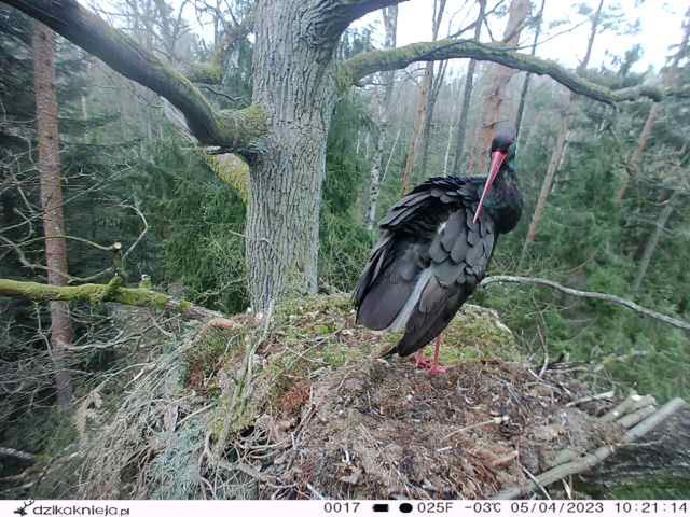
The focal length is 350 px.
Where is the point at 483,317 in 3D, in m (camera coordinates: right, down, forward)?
(1.15, 0.49, 2.91)

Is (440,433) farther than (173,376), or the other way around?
(173,376)

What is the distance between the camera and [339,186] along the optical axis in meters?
5.85

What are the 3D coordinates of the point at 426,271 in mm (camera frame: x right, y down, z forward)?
(423, 70, 1824)

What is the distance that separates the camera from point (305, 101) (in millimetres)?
2484

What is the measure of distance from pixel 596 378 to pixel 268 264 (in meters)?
2.31

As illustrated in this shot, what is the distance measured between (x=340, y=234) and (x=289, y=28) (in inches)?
145

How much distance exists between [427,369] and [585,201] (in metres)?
9.24

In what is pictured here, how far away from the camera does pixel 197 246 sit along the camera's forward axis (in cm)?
618

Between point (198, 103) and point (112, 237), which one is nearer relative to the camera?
point (198, 103)

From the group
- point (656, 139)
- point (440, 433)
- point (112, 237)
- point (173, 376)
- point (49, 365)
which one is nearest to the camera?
point (440, 433)

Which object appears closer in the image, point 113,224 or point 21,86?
point 21,86

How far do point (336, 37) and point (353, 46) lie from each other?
394 centimetres

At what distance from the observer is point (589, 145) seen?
878 centimetres

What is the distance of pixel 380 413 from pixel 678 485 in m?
1.14

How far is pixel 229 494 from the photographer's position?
1.39 m

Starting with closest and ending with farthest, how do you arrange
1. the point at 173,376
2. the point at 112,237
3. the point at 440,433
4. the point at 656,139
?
the point at 440,433 < the point at 173,376 < the point at 112,237 < the point at 656,139

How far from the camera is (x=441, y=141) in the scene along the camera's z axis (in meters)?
17.6

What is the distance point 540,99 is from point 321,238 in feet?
29.3

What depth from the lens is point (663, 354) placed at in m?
5.89

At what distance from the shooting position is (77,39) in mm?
1303

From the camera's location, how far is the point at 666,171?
571 centimetres

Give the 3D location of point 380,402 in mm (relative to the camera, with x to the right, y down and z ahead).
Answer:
(173, 710, 1730)
